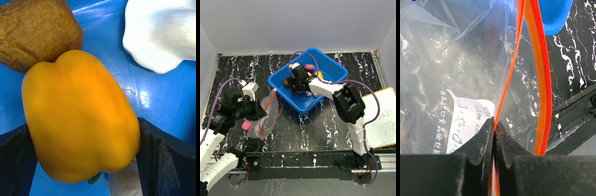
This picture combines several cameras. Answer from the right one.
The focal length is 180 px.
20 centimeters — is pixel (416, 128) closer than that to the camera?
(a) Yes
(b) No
(b)
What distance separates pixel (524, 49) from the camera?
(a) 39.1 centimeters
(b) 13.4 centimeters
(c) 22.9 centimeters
(a)
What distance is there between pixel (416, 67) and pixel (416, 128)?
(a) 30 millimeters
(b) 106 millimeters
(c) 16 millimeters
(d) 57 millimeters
(b)
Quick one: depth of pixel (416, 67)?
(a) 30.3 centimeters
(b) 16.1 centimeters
(a)
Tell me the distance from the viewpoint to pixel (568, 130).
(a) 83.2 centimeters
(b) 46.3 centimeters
(b)
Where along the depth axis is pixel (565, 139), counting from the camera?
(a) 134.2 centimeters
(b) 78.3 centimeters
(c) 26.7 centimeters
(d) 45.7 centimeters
(d)
